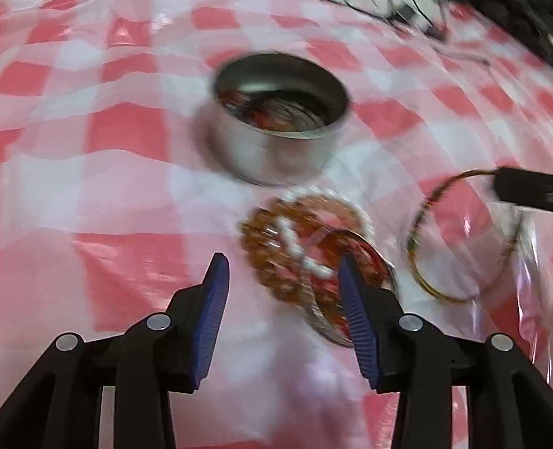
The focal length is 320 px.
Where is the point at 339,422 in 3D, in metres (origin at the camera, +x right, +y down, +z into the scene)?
(0.027, 0.090, 0.121)

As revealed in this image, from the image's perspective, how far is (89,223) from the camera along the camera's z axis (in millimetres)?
137

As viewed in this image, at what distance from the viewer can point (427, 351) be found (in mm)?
68

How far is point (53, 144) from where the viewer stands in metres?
0.161

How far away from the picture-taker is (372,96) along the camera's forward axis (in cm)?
29.0

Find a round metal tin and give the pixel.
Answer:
[281, 122]

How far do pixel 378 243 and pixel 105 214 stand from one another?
158 mm

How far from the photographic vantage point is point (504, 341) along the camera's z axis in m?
0.065

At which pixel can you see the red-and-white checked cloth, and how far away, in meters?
(42, 176), 0.140 meters

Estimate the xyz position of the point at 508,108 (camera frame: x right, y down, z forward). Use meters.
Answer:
(0.301, -0.138, 0.310)

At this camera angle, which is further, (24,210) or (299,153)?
(299,153)

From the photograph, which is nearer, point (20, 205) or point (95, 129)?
point (20, 205)

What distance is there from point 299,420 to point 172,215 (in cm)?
12.2

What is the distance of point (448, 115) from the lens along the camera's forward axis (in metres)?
0.275

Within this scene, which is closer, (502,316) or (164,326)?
(164,326)

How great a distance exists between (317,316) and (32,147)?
200 mm

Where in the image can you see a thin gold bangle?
[458, 239]

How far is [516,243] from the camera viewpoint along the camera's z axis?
0.202 m

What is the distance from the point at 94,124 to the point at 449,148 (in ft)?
0.934

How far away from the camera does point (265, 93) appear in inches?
9.31
